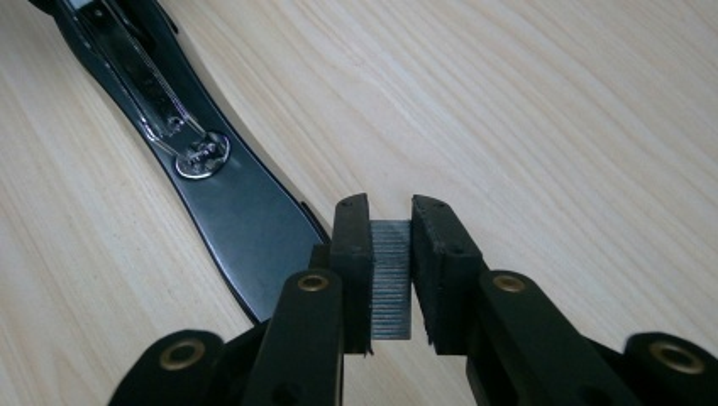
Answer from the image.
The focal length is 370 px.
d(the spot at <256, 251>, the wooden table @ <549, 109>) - 6.6 in
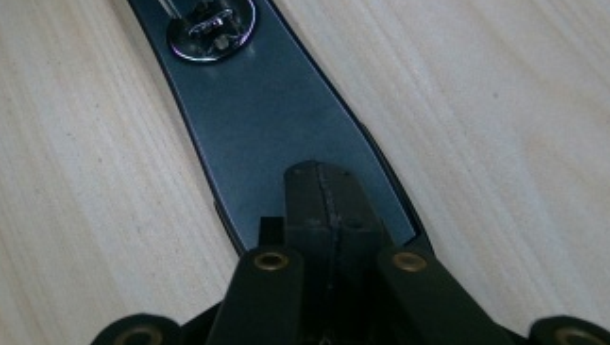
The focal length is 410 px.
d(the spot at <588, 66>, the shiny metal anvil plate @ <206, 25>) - 4.6 in
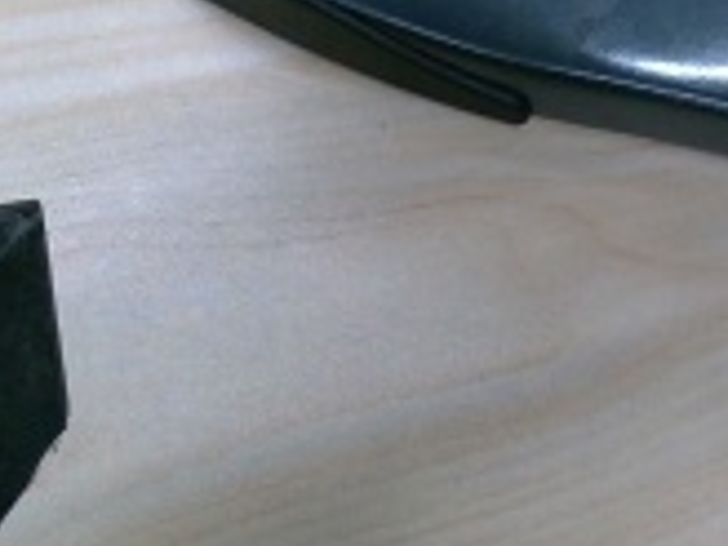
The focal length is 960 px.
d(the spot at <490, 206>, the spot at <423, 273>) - 0.6 in
